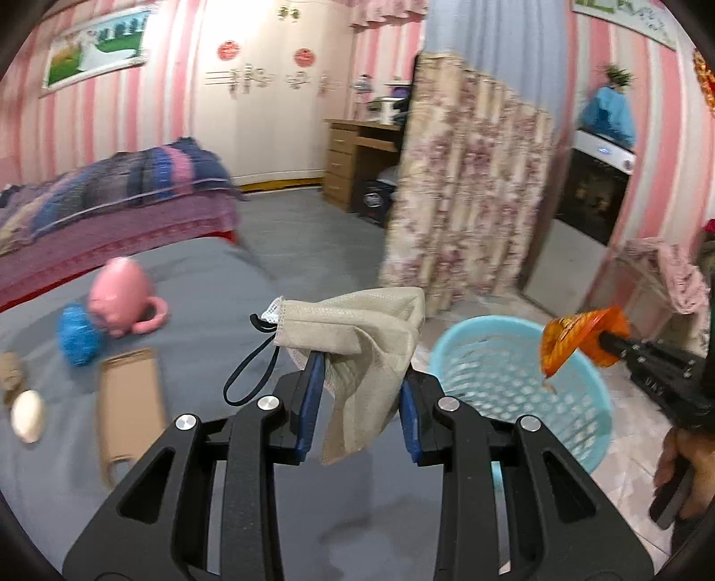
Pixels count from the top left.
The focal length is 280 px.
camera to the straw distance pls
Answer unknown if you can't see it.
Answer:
unknown
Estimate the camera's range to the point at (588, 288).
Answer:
approximately 106.6 cm
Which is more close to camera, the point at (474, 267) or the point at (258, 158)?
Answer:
the point at (474, 267)
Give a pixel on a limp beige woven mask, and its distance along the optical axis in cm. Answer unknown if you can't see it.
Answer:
(358, 326), 10.7 cm
